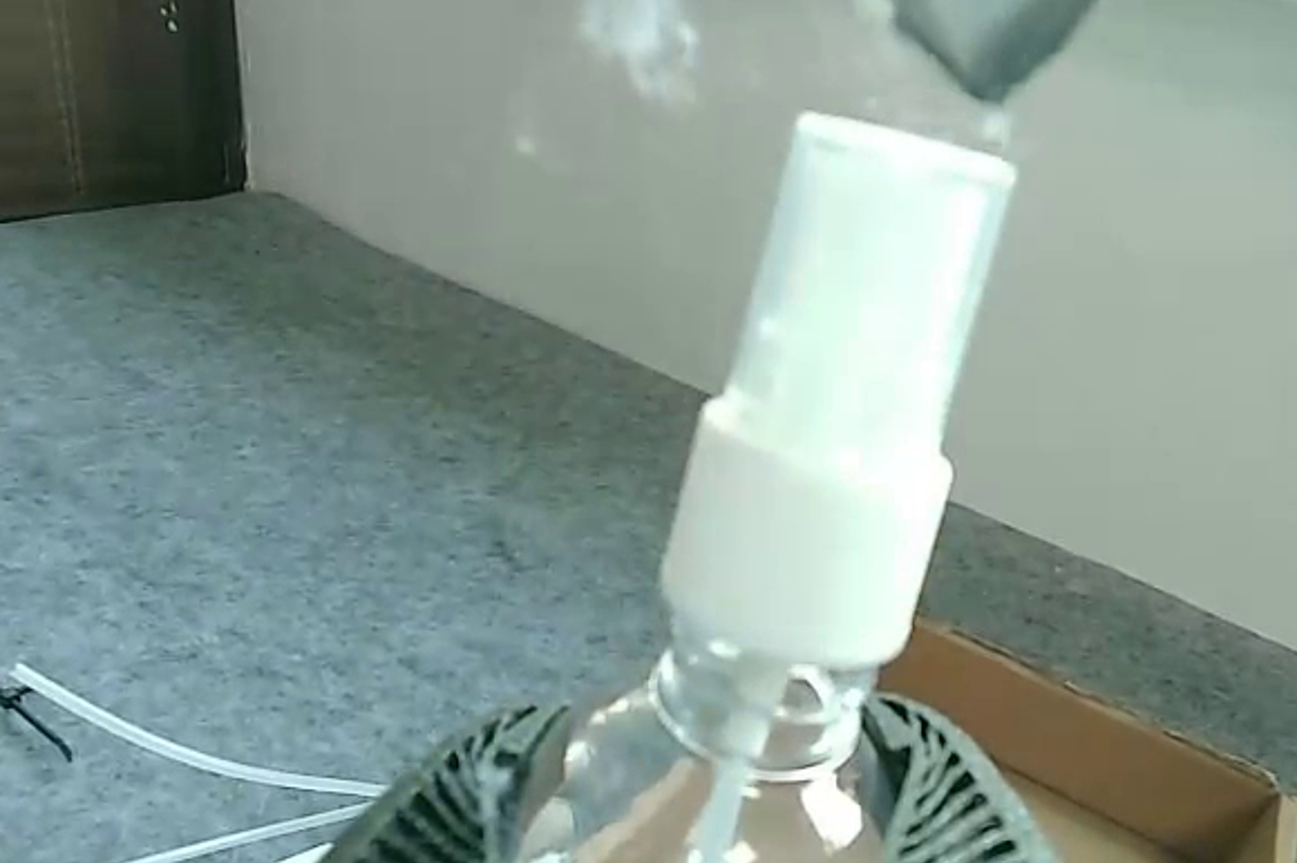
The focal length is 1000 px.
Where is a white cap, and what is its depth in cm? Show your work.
Position in the image: (817, 472)
Edges: (771, 657), (908, 136)
Apparent size = √((908 − 771)² + (657 − 136)²) = 539 px
Actual size ≈ 4.3 cm
Depth = focal length × actual size / apparent size = 1000 × 4.3 / 539 = 8.0 cm
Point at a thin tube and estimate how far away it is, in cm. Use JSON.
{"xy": [27, 676], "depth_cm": 31.2}
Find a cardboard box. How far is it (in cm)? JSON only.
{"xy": [1175, 837], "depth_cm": 32.4}
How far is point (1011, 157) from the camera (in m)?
0.433
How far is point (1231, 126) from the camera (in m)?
0.386
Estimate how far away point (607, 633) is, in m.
0.374
